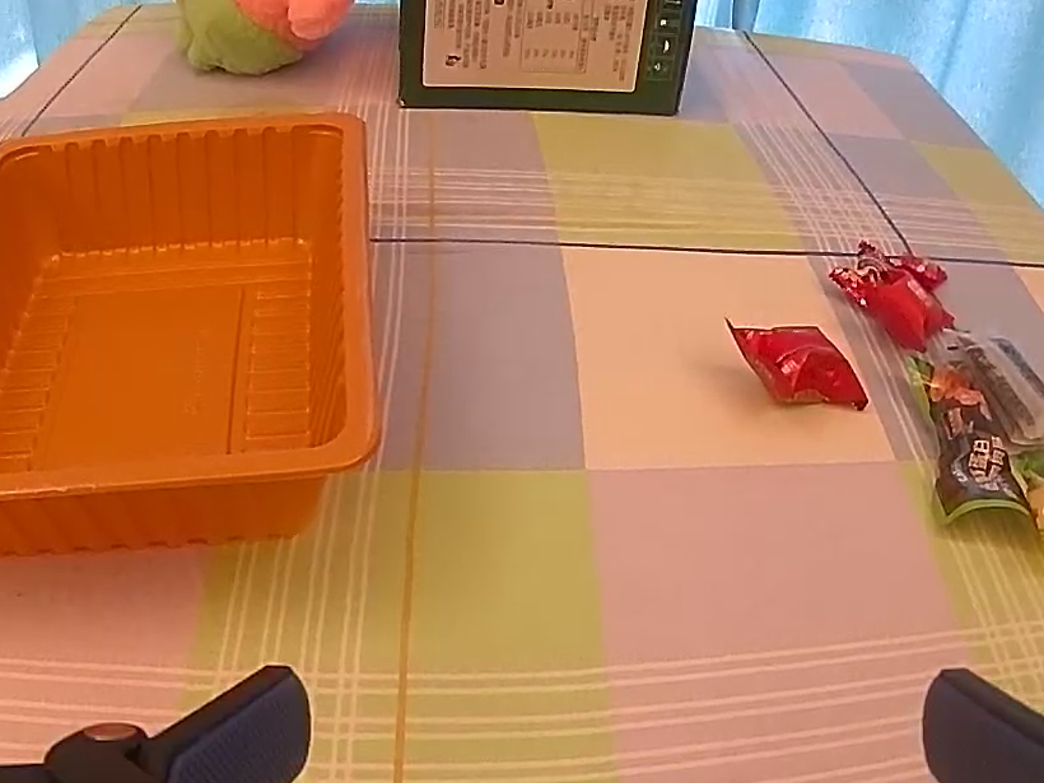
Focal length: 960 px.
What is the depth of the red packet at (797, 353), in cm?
46.1
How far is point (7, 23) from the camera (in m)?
1.036
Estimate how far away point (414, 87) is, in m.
0.626
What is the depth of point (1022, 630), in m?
0.373
